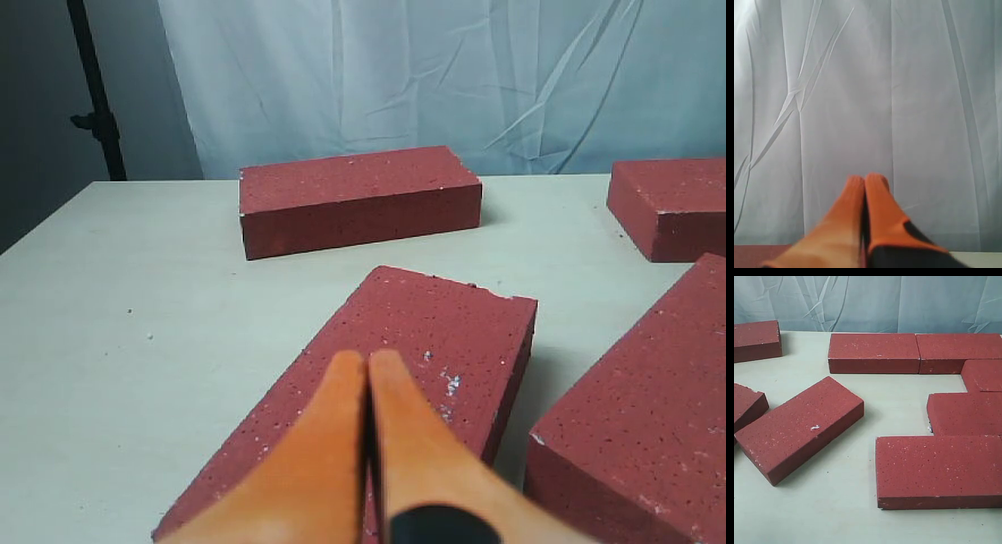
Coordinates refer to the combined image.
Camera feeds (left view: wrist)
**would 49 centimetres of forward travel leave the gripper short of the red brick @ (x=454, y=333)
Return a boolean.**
false

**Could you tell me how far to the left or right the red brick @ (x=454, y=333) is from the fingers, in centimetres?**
5.7 centimetres to the right

